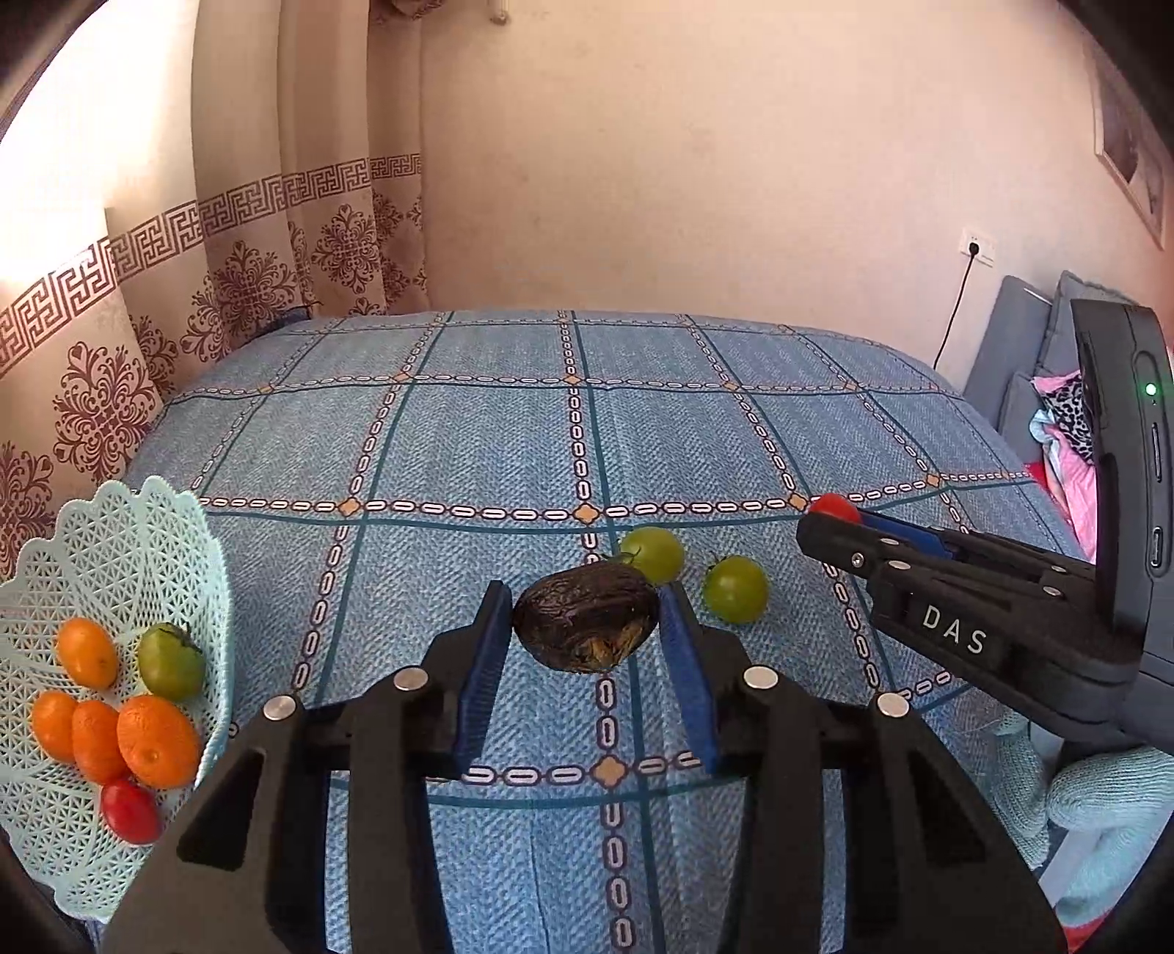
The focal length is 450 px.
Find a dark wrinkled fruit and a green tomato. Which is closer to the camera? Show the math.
Dark wrinkled fruit: pixel (585, 617), depth ≈ 11.1 cm
Green tomato: pixel (735, 591), depth ≈ 17.9 cm
Comparison: 11.1 < 17.9
Answer: dark wrinkled fruit
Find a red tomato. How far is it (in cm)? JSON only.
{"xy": [833, 505], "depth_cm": 17.1}
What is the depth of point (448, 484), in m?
0.238
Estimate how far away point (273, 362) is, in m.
0.336
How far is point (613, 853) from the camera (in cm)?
11.5
